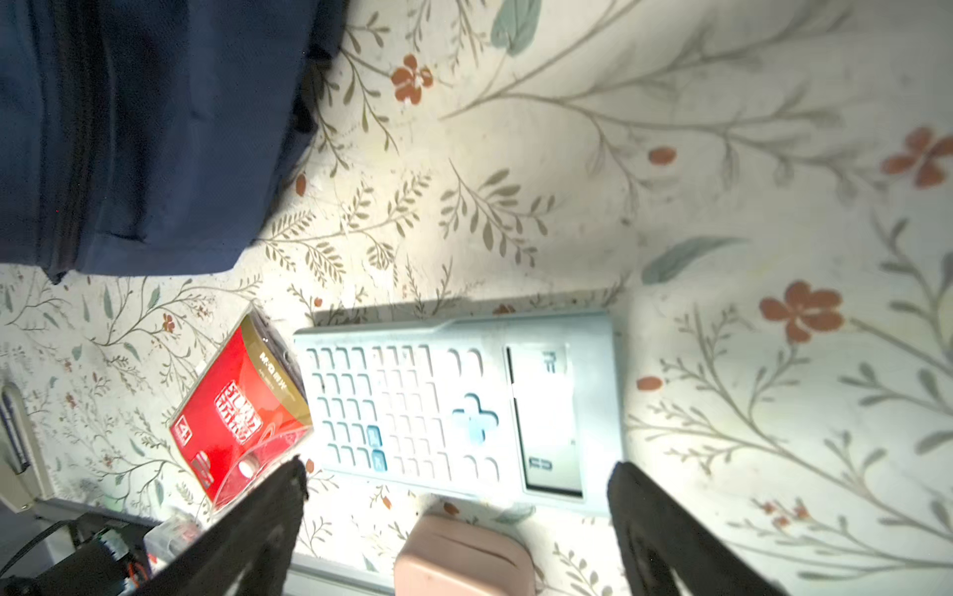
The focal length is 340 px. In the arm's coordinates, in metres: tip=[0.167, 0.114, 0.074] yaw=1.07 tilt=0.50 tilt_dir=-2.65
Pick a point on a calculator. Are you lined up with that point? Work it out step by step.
Calculator: at (471, 408)
Where the gripper would land: (505, 398)
Error right in the picture ≈ -0.015 m
Error up in the picture ≈ -0.007 m
Picture right, in the arm's axes = (cos(yaw), sin(yaw)) = (cos(1.07), sin(1.07)) = (0.480, 0.877)
Picture up, in the arm's axes = (-sin(yaw), cos(yaw)) = (-0.877, 0.480)
Move = error right · picture right + error up · picture up = -0.015 · (0.480, 0.877) + (-0.007) · (-0.877, 0.480) = (-0.001, -0.017) m
New position = tip + move = (0.167, 0.114) + (-0.001, -0.017) = (0.166, 0.097) m
Length of the move = √((-0.001)² + (-0.017)²) = 0.017 m
Lined up (within 0.02 m)? 0.017 < 0.02, so yes
